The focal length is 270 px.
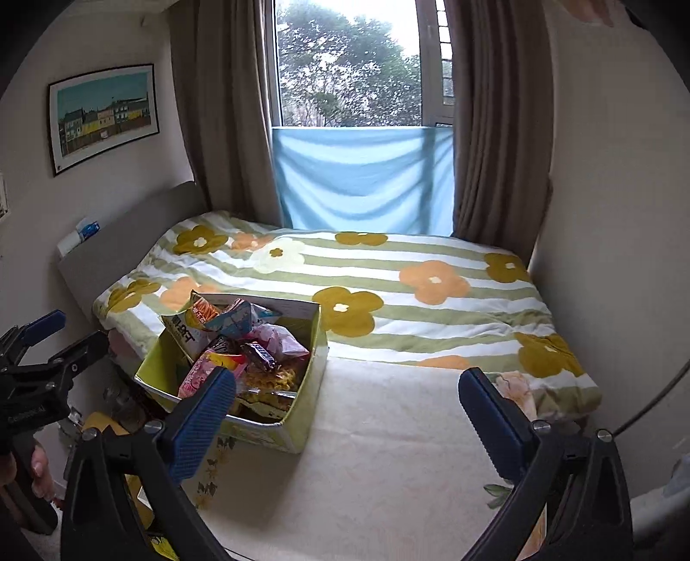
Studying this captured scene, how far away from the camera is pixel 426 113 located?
3.945ft

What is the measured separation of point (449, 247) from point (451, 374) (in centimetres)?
84.6

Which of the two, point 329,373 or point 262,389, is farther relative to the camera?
point 329,373

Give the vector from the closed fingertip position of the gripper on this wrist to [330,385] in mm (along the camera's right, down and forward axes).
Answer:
(-29, 131, 337)

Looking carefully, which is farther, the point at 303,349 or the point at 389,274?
the point at 389,274

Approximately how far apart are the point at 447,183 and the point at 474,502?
1.484m

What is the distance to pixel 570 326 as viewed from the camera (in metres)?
0.796

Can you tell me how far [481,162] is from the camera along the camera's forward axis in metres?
1.097

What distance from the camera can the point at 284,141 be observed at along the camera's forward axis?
1.361 meters

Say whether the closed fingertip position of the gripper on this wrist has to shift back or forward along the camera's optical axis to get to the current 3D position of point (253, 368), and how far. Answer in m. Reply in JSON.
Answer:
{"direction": "forward", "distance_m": 0.245}

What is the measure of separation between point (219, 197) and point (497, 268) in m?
1.603

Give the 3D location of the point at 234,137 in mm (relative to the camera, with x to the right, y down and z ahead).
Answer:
(-678, -960, 1312)

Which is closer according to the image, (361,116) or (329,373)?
(329,373)

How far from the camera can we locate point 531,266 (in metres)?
1.233

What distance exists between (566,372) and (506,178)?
1.073 m

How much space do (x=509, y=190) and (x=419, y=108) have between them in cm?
68.5

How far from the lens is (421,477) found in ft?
1.042

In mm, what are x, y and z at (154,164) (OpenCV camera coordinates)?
(-1107, -751, 1098)

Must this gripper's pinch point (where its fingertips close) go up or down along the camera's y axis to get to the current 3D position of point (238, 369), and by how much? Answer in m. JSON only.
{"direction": "down", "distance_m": 0.076}

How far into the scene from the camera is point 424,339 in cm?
77.6

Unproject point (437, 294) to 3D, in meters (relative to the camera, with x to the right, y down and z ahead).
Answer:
(0.337, 0.001, 0.930)

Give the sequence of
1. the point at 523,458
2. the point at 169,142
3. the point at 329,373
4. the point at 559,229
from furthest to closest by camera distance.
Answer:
the point at 169,142, the point at 559,229, the point at 329,373, the point at 523,458

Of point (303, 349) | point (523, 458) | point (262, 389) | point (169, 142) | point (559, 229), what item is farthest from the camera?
point (169, 142)

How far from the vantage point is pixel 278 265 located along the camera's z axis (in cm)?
111.4

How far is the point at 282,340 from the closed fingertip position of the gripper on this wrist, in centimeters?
29.4

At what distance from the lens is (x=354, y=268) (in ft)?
3.550

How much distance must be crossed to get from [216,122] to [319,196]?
812mm
